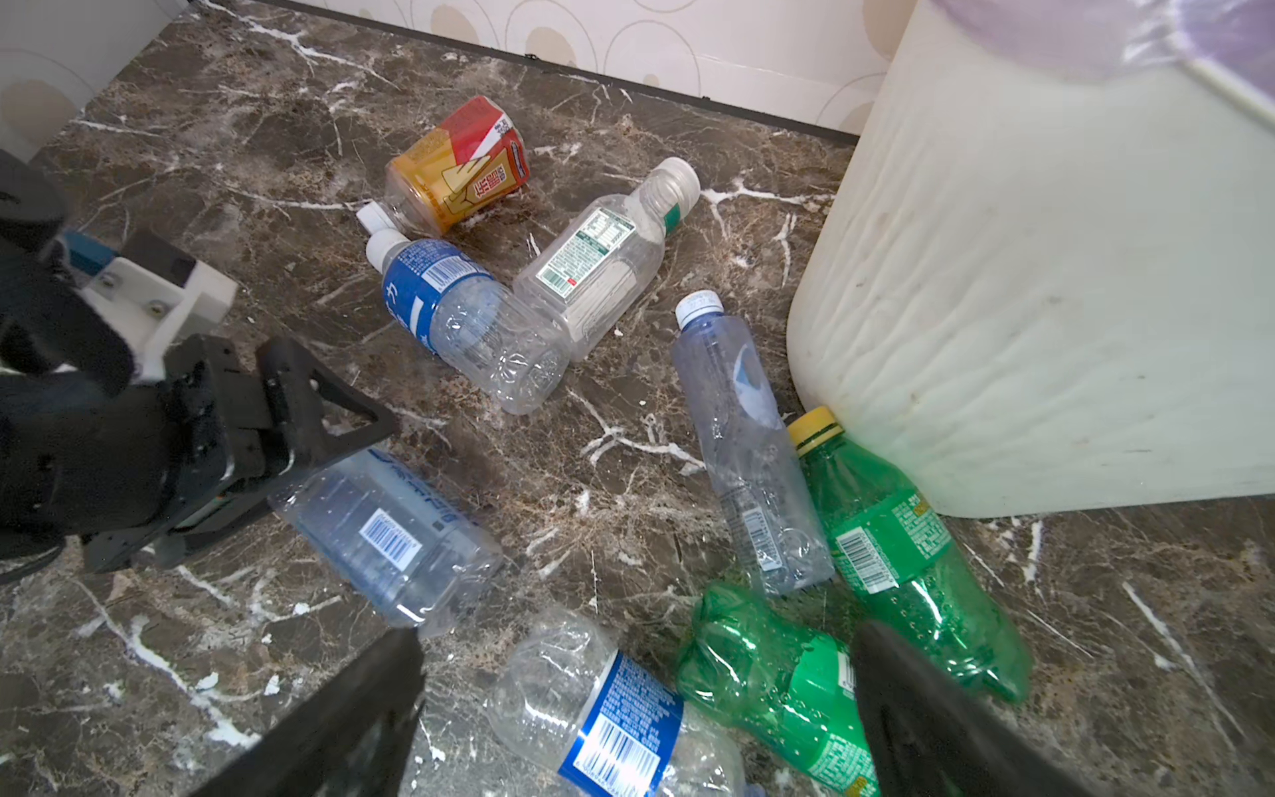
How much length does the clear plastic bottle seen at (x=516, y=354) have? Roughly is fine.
~166 millimetres
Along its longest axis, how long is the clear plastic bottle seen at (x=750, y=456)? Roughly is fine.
~180 millimetres
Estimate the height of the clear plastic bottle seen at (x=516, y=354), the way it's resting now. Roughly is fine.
~65 millimetres
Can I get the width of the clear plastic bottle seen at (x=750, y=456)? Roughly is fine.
~50 millimetres
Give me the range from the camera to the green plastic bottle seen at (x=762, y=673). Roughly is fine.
~217 millimetres
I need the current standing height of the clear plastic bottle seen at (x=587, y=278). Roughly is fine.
~61 millimetres
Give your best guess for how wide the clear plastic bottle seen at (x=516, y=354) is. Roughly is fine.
~59 millimetres
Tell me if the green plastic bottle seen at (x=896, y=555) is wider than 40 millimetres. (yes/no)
yes
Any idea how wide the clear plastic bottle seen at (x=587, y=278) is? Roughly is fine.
~65 millimetres
